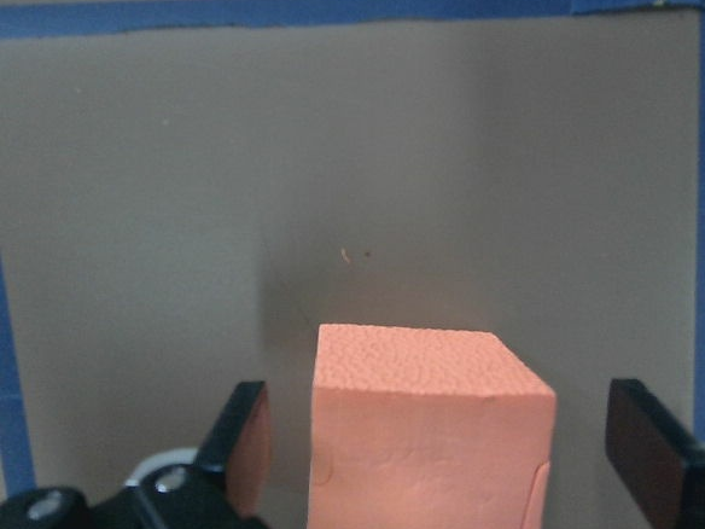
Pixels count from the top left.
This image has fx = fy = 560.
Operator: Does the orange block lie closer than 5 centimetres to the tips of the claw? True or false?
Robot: True
